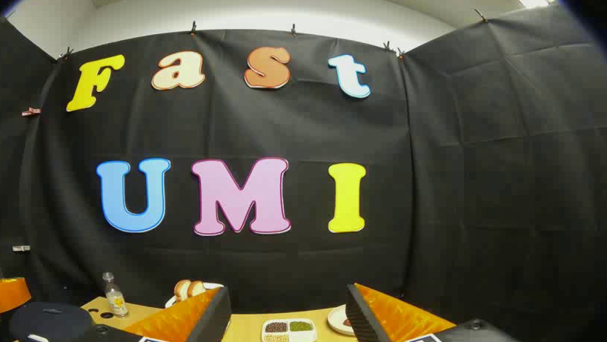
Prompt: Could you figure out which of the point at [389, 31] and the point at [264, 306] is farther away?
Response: The point at [389, 31]

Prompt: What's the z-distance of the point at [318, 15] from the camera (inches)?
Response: 53.1 in

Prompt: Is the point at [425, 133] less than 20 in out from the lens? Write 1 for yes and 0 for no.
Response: 0

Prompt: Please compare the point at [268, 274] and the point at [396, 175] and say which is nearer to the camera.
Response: The point at [268, 274]

